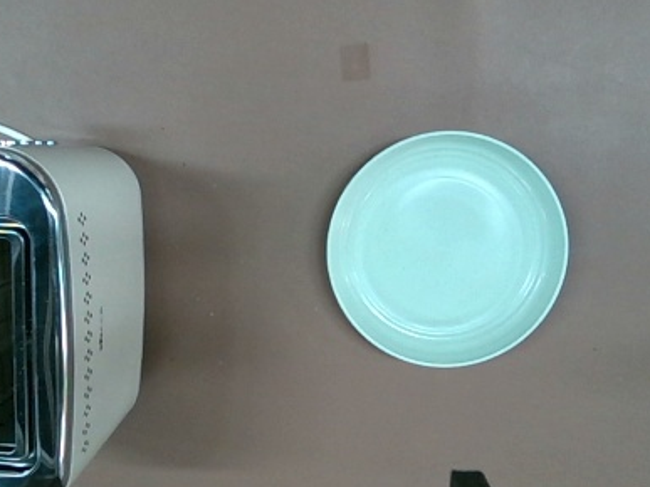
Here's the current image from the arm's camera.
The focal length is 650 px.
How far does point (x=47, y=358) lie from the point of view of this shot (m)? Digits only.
0.398
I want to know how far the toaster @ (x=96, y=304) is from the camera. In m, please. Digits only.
0.440
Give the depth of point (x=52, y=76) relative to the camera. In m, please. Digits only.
0.548
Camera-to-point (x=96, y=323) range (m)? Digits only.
0.441
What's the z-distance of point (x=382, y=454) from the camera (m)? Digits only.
0.594
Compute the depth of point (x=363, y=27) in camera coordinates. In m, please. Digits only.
0.540
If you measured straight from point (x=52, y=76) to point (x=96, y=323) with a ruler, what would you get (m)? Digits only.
0.238
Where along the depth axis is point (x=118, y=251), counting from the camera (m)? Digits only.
0.479
